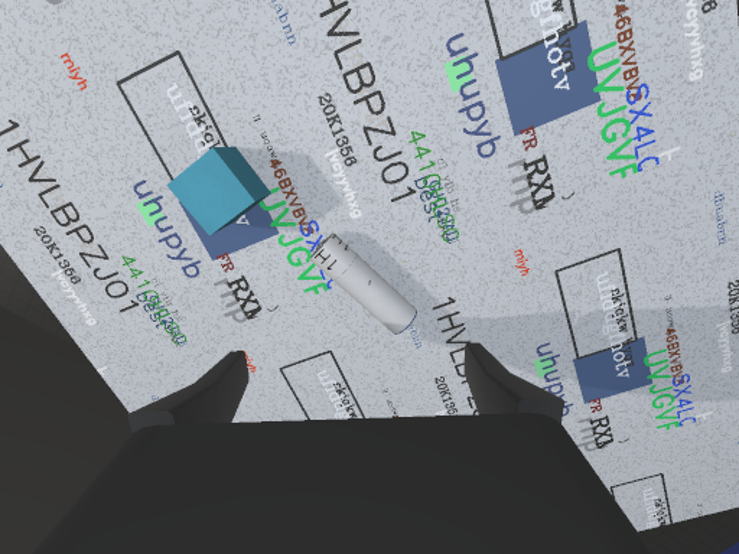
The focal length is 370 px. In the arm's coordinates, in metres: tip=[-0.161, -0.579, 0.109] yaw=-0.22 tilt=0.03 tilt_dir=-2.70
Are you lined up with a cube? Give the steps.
Cube: at (218, 188)
Spot straight below the gripper: (361, 302)
Offset right in the image: about -0.066 m
Offset up in the image: about 0.079 m
Image right, in the arm's axes = (cos(yaw), sin(yaw)) = (cos(-0.22), sin(-0.22)) = (0.976, -0.218)
Image up, in the arm's axes = (-sin(yaw), cos(yaw)) = (0.218, 0.976)
Move = offset right * image right + offset up * image up = -0.066 * (0.976, -0.218) + 0.079 * (0.218, 0.976) = (-0.047, 0.091) m
New position = tip + move = (-0.161, -0.579) + (-0.047, 0.091) = (-0.208, -0.488) m
Length of the move = sqrt((-0.047)^2 + 0.091^2) = 0.102 m
Lined up (within 0.02 m)? 0.102 >= 0.02, so no
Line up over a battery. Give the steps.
Battery: at (364, 284)
Spot straight below the gripper: (361, 302)
Offset right in the image: about 0.004 m
Offset up in the image: about 0.020 m
Image right, in the arm's axes = (cos(yaw), sin(yaw)) = (cos(-0.22), sin(-0.22)) = (0.976, -0.218)
Image up, in the arm's axes = (-sin(yaw), cos(yaw)) = (0.218, 0.976)
Move = offset right * image right + offset up * image up = 0.004 * (0.976, -0.218) + 0.020 * (0.218, 0.976) = (0.008, 0.019) m
New position = tip + move = (-0.161, -0.579) + (0.008, 0.019) = (-0.153, -0.560) m
Length of the move = sqrt(0.008^2 + 0.019^2) = 0.021 m
Lined up to begin with (within 0.02 m)? 0.021 >= 0.02, so no
